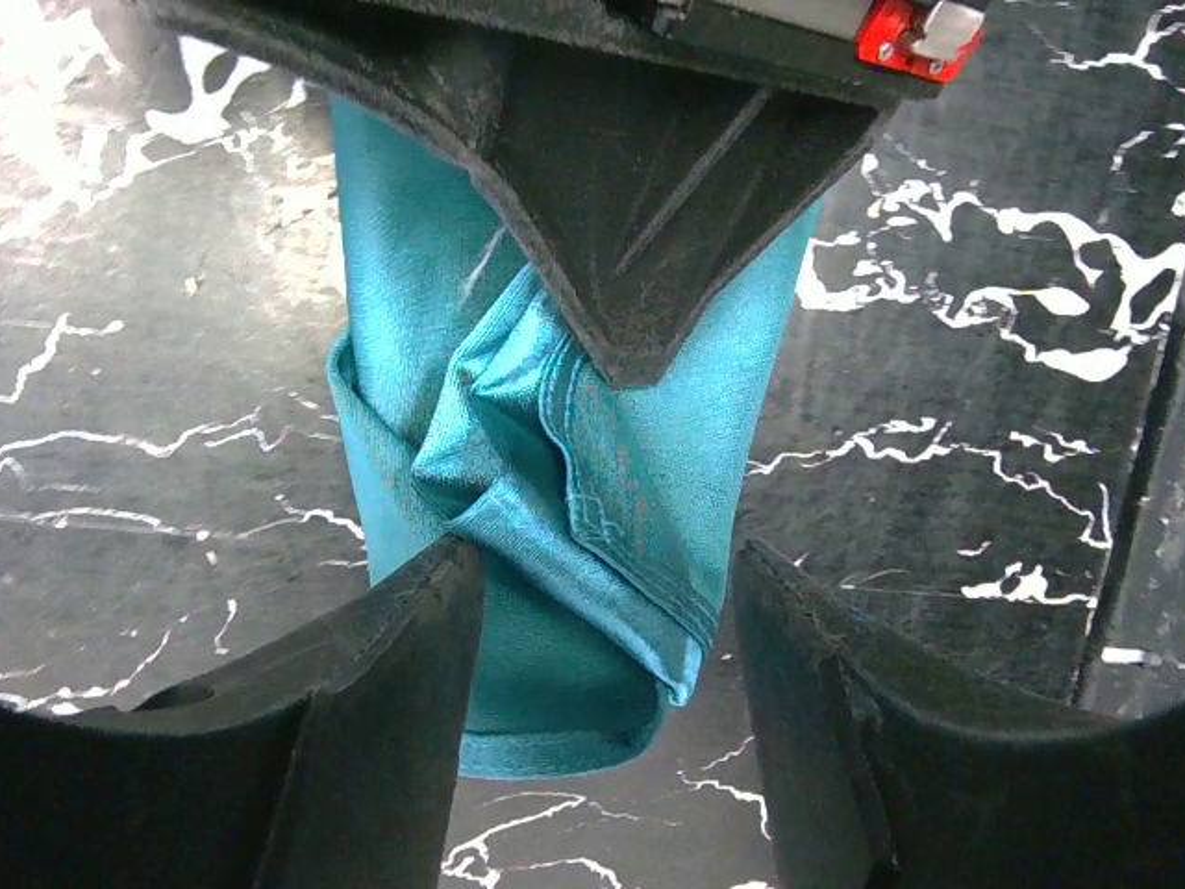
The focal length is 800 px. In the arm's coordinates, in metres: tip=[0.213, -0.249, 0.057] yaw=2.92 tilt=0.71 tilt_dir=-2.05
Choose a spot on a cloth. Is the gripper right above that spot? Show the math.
Cloth: pixel (519, 458)
Spot straight below the gripper: (598, 538)
Gap right in the picture ~ -0.014 m
Gap up in the picture ~ 0.015 m
Picture right, in the arm's axes = (cos(yaw), sin(yaw)) = (cos(2.92), sin(2.92)) = (-0.976, 0.220)
Picture up, in the arm's axes = (-sin(yaw), cos(yaw)) = (-0.220, -0.976)
Move = gap right * picture right + gap up * picture up = -0.014 * (-0.976, 0.220) + 0.015 * (-0.220, -0.976) = (0.010, -0.018) m
New position = tip + move = (0.213, -0.249) + (0.010, -0.018) = (0.223, -0.267) m
Length of the move = sqrt(0.010**2 + (-0.018)**2) = 0.021 m
Lined up (within 0.02 m)? 0.021 >= 0.02, so no
